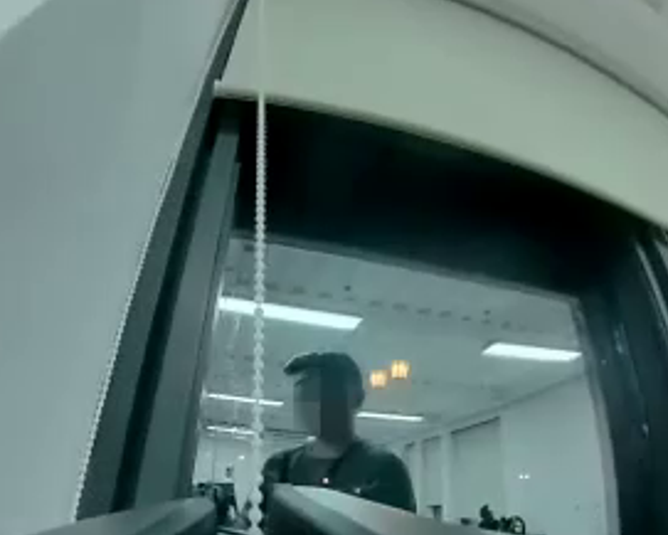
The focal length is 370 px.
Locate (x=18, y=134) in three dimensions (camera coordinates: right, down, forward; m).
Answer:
(-0.130, -0.063, 0.120)

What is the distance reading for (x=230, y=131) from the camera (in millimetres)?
487

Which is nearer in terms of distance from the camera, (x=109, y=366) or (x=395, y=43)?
(x=109, y=366)

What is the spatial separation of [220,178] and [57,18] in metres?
0.302

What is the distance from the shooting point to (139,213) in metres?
0.291

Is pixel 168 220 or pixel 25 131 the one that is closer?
pixel 25 131

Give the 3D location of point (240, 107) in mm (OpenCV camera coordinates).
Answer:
(-127, -237, 517)

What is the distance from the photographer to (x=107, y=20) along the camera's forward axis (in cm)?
18.1

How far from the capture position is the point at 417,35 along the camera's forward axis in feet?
2.336

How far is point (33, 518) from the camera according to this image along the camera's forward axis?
136 mm

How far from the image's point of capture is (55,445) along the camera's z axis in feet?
0.550

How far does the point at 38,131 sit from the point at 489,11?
127.6cm

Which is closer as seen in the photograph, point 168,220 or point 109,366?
point 109,366

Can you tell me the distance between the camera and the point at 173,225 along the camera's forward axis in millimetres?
339

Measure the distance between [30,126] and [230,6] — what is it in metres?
0.618

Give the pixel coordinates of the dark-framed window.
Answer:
(484, 408)

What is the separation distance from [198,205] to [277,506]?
36.8 centimetres

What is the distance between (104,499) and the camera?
0.192 m
